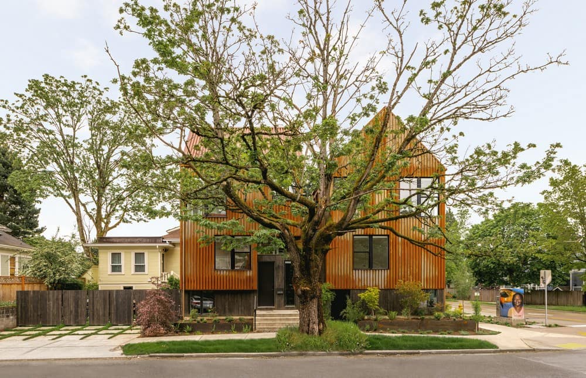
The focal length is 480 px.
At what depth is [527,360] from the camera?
1338 cm

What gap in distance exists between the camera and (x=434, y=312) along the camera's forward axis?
19688 mm

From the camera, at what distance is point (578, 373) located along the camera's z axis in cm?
1147

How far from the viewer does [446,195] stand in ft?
46.8

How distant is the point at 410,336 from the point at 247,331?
592cm

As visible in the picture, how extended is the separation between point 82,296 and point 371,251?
43.3 ft

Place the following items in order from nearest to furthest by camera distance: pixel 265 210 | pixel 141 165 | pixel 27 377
pixel 27 377 → pixel 141 165 → pixel 265 210

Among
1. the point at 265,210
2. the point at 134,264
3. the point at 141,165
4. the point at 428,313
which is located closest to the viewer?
the point at 141,165

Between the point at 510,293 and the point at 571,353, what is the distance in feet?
25.8

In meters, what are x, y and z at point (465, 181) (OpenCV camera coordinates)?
(5.04, -0.22, 14.16)

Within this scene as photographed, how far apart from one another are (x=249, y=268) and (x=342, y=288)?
13.7 ft

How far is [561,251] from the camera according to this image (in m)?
36.3

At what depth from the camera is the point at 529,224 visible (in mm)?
45375

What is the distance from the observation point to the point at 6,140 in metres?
30.0

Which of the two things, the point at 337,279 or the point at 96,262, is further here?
the point at 96,262

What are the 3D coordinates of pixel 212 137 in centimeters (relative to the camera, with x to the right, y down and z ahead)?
(-203, -130, 1219)

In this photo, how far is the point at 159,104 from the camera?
12328mm

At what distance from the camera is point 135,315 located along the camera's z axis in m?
21.9

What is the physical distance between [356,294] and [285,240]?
741cm

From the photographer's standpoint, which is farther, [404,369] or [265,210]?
[265,210]

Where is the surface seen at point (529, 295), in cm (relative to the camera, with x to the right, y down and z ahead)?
(2054, 922, 4212)

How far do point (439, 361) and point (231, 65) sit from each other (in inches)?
383

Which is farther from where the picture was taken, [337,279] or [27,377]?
[337,279]
